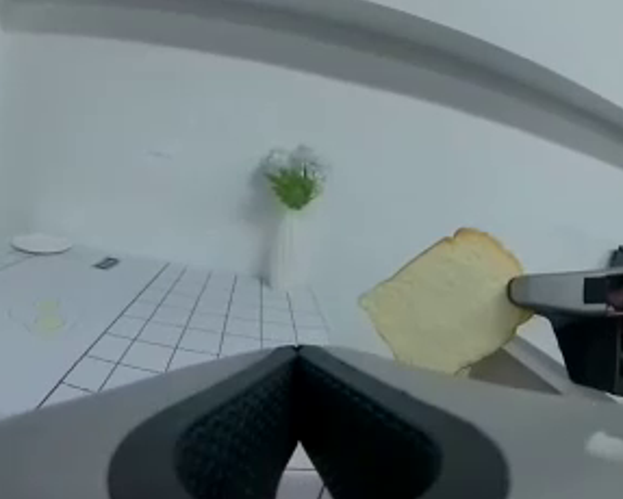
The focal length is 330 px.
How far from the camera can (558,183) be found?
1003 millimetres

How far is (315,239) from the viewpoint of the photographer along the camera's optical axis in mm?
902

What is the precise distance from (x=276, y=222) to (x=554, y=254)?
101.5 centimetres

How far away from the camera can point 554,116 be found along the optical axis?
0.943 m

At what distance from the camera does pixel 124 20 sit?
2.212 feet

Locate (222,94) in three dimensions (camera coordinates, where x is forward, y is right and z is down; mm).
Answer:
(771, -234, -401)

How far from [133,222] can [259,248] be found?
0.350 meters

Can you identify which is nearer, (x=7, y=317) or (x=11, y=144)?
(x=7, y=317)

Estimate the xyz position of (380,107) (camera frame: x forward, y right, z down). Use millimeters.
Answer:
(843, 197, -392)

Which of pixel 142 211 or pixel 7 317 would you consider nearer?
pixel 7 317

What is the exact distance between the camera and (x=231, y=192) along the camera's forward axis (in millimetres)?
837

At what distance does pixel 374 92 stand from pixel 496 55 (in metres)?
0.374

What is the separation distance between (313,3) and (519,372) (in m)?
1.167

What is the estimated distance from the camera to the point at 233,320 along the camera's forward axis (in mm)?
638

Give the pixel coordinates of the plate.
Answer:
[40,241]

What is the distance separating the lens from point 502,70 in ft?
2.752

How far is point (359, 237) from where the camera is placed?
3.021ft
